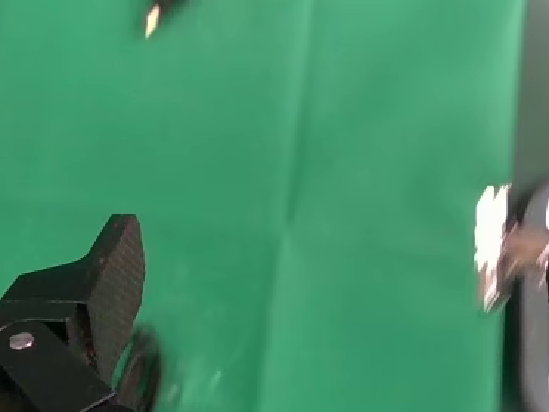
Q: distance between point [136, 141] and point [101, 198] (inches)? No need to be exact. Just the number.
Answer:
2
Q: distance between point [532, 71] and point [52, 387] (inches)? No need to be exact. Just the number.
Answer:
17
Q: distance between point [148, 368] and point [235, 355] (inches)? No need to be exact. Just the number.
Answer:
2
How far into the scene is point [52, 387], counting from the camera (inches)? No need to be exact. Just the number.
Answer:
4
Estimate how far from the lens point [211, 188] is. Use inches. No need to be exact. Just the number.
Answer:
17
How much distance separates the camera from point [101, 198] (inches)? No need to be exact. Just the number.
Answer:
17
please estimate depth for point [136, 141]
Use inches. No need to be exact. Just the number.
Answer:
17
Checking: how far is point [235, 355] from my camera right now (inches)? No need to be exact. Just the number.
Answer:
16
